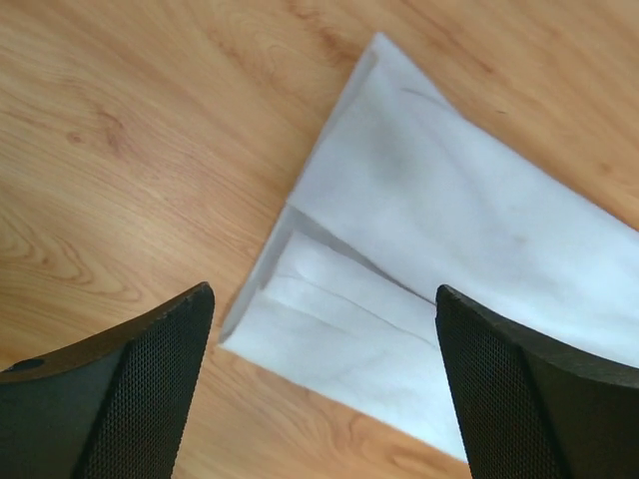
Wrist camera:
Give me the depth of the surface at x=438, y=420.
0.277 m

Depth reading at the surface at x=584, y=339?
0.275 m

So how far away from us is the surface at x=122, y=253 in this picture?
0.229 m

